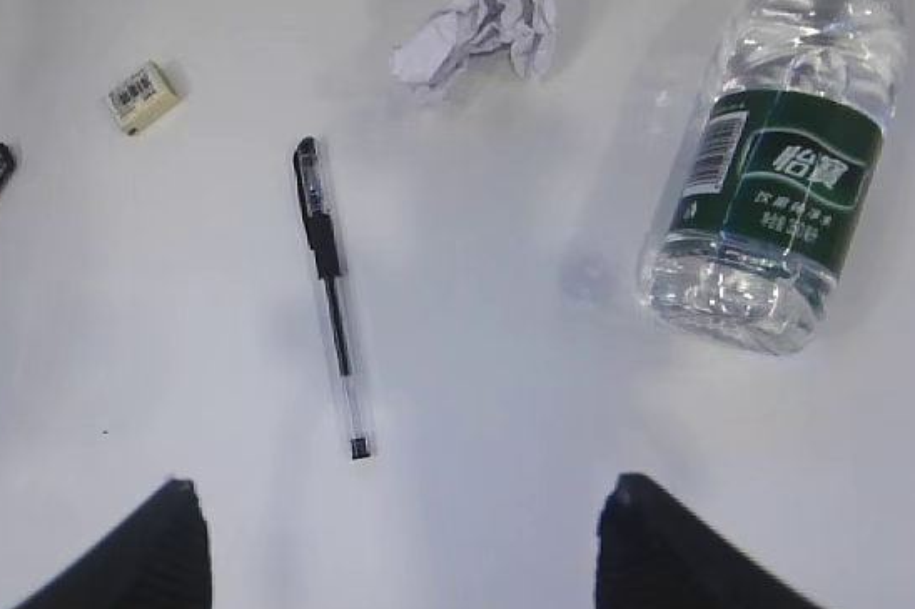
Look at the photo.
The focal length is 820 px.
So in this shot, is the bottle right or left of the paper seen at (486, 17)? Right.
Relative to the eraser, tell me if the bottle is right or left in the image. Right.
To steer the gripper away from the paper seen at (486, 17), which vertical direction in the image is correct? Down.
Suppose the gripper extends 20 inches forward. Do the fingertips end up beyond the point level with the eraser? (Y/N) Y.
